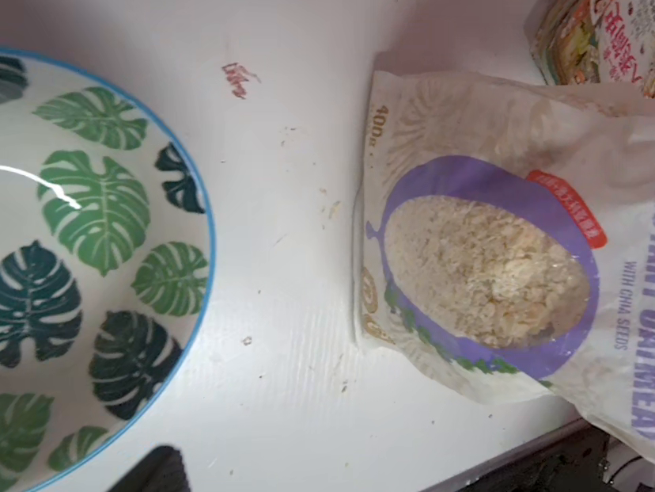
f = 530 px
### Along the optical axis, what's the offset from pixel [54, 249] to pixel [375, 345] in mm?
103

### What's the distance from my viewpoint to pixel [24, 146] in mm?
196

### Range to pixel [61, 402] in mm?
201

